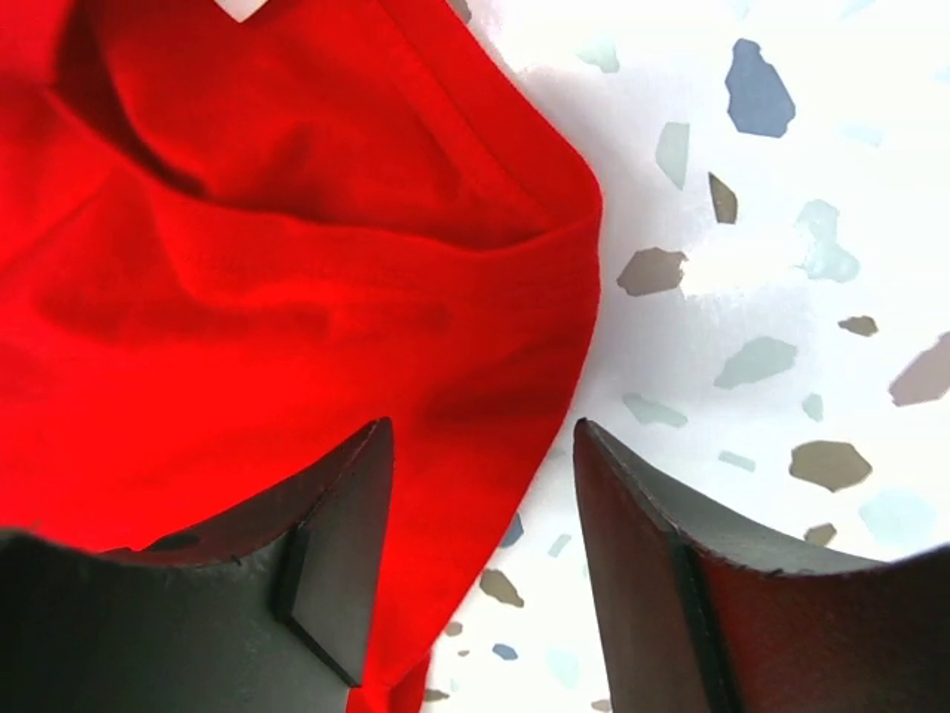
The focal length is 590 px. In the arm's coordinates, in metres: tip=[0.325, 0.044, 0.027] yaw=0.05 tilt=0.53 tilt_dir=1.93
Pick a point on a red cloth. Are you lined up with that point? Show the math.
Red cloth: pixel (291, 226)
Where the gripper would land: (492, 409)
Gap right in the image ≈ -0.048 m
Gap up in the image ≈ 0.051 m
Image right, in the arm's axes = (cos(yaw), sin(yaw)) = (cos(0.05), sin(0.05)) = (0.999, 0.050)
Image up, in the arm's axes = (-sin(yaw), cos(yaw)) = (-0.050, 0.999)
Move = gap right * image right + gap up * image up = -0.048 * (0.999, 0.050) + 0.051 * (-0.050, 0.999) = (-0.051, 0.049) m
New position = tip + move = (0.325, 0.044) + (-0.051, 0.049) = (0.274, 0.093) m
Length of the move = sqrt((-0.051)^2 + 0.049^2) = 0.071 m
Lined up (within 0.02 m)? 0.071 >= 0.02, so no
